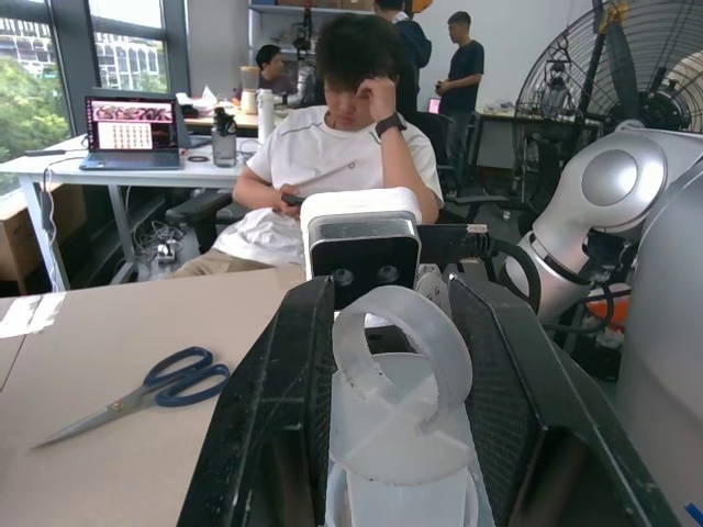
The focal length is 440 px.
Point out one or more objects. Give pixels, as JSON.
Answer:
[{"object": "plunger ring", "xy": [401, 343]}]

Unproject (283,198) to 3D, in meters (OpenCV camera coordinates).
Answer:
(-0.158, -0.146, 0.999)

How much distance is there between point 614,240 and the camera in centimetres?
29.2

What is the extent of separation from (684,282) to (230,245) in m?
0.99

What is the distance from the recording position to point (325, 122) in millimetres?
1144

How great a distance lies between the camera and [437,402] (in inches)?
3.48

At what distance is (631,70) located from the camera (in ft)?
3.07

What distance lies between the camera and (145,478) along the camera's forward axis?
1.095 feet

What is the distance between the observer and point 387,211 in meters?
0.17

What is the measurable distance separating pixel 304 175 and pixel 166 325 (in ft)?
2.25

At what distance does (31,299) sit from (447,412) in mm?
618

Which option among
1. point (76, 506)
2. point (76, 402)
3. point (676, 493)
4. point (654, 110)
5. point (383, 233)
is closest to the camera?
point (383, 233)

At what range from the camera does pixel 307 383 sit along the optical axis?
0.204 feet

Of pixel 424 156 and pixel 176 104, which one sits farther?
pixel 176 104

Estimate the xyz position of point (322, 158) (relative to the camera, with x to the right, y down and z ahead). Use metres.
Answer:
(-0.078, -0.265, 1.117)

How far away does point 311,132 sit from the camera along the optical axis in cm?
113.5

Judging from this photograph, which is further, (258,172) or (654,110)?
(258,172)

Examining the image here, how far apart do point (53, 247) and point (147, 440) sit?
1.25 meters
